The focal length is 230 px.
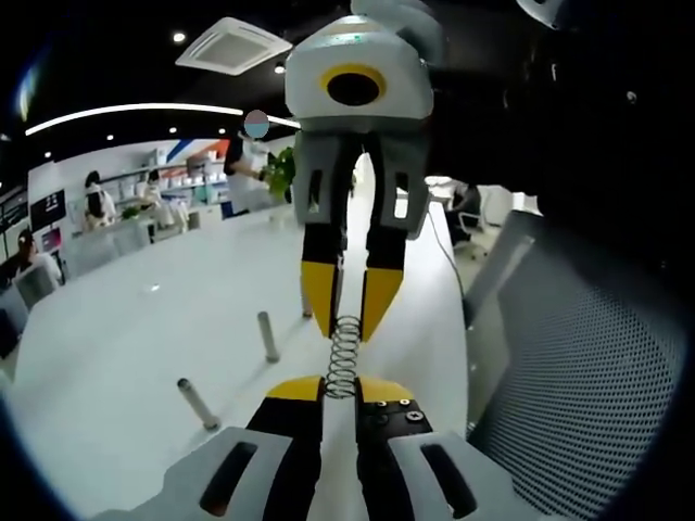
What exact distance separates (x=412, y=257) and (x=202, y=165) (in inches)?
181.09

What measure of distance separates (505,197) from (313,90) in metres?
4.580

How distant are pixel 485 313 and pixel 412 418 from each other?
27.6 centimetres

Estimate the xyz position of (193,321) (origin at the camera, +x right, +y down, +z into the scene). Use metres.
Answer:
(-0.225, 0.079, 0.283)

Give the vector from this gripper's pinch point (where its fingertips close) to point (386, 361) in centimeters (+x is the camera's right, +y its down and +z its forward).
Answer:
(3.9, 3.9, 10.9)

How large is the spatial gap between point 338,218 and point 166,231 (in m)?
2.879

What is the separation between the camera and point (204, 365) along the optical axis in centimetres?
20.7

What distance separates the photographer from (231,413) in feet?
0.511

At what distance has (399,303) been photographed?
0.334 meters

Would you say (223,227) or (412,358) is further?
(223,227)

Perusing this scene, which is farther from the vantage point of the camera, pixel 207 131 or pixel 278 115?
pixel 278 115

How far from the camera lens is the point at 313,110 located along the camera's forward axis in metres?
0.099

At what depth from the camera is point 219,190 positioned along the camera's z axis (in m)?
3.858

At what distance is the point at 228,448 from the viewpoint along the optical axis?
4.4 cm

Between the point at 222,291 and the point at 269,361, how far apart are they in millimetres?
220

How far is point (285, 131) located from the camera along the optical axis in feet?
15.465

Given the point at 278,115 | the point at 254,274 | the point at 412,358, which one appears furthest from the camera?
the point at 278,115

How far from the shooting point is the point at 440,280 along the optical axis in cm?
40.5

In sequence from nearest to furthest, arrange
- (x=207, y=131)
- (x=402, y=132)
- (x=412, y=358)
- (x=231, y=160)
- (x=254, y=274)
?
(x=402, y=132)
(x=412, y=358)
(x=254, y=274)
(x=231, y=160)
(x=207, y=131)

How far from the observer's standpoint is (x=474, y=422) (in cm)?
15.9

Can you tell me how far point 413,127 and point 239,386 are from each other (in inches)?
9.98

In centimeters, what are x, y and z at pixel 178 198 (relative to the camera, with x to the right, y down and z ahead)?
(-295.1, -125.6, 316.0)

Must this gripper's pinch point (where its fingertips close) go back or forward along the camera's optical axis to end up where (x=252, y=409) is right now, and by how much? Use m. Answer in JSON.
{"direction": "forward", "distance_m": 0.048}

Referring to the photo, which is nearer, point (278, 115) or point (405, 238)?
point (405, 238)

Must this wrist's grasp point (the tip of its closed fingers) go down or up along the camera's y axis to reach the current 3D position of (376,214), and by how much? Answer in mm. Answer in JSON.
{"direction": "up", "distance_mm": 89}

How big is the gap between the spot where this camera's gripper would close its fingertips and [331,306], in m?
0.042

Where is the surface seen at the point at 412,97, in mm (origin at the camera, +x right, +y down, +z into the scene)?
(32, -82, 84)
